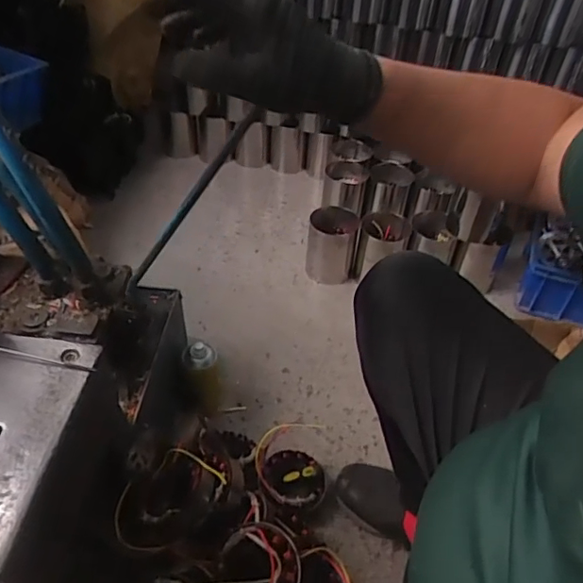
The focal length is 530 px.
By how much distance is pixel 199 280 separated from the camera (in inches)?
51.08

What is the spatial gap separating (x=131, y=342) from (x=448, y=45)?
119.0 cm

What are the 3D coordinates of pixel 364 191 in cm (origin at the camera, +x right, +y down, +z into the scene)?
(19.8, -27.0, 143.3)

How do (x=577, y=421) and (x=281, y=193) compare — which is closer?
(x=577, y=421)

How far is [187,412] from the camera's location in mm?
997

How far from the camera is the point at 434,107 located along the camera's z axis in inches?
17.60

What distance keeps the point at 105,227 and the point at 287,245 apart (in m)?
0.508

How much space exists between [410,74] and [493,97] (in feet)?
0.279

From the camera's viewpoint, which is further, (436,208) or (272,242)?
(272,242)

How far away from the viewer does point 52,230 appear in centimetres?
67.1

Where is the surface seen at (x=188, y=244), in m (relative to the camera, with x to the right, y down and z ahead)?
(-0.271, -0.122, 1.383)

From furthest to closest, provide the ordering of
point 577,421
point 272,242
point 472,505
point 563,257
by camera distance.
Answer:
point 272,242, point 563,257, point 472,505, point 577,421

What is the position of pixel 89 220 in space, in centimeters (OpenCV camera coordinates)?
(-55.7, -19.6, 145.4)

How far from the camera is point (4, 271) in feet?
2.662

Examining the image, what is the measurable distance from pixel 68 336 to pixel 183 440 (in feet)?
0.941

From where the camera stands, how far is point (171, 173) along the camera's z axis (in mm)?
1701

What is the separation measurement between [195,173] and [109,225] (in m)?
0.373

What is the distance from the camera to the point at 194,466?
785 mm

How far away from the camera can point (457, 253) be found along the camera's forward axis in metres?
1.243

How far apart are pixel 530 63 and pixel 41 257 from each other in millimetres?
1313

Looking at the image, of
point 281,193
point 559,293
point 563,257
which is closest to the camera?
point 563,257

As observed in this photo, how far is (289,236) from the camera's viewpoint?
1473mm

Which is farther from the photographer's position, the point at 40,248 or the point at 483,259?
the point at 483,259
